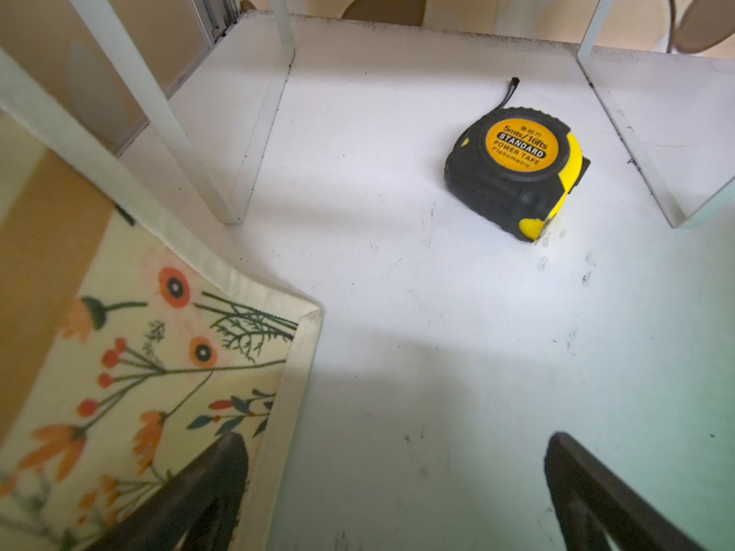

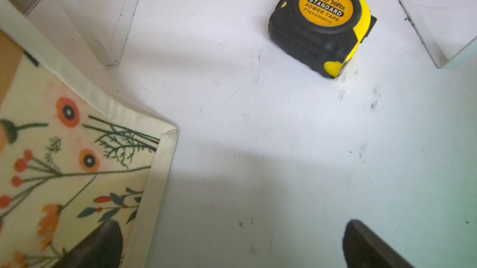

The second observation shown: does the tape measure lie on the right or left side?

right

